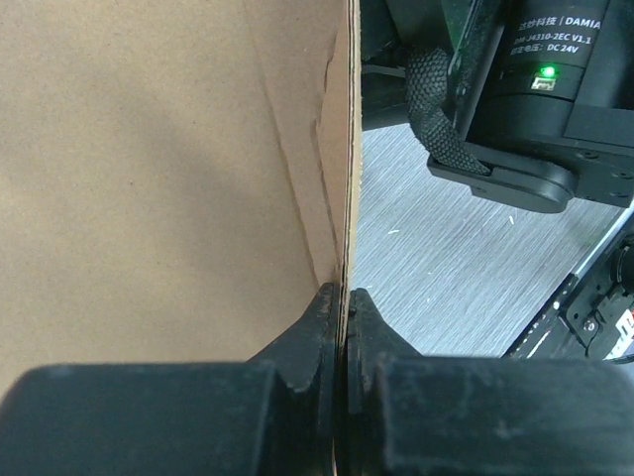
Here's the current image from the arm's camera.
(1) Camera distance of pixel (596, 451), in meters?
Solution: It's roughly 0.028 m from the lens.
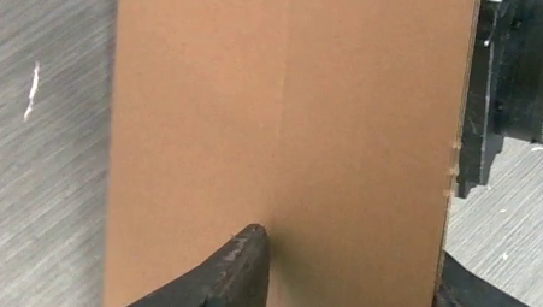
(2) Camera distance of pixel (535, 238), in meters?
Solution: It's roughly 0.343 m from the lens.
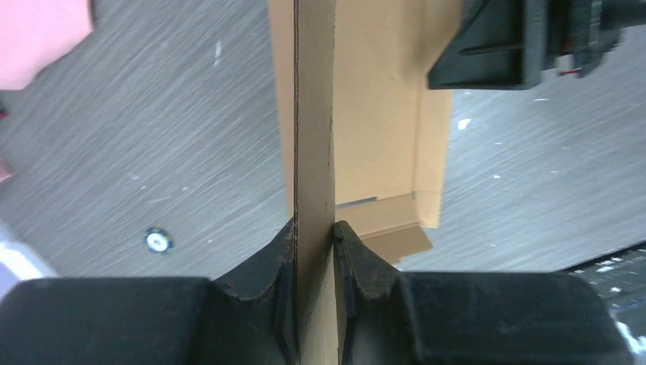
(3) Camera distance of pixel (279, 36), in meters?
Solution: It's roughly 0.300 m from the lens.
